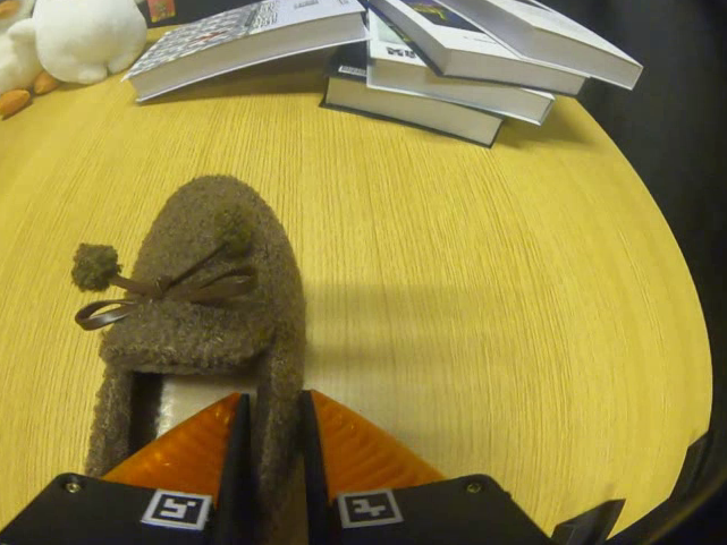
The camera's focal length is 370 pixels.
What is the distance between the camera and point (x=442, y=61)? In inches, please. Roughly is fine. I'd estimate 10 inches.
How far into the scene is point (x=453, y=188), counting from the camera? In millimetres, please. Estimated at 271 millimetres.
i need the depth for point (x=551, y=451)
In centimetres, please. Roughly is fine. 19 centimetres, roughly.
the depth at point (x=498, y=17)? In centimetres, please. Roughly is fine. I'd say 23 centimetres.
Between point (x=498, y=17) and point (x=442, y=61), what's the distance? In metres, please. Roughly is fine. About 0.09 metres, straight-line.
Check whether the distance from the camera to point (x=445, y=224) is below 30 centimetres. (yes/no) Yes
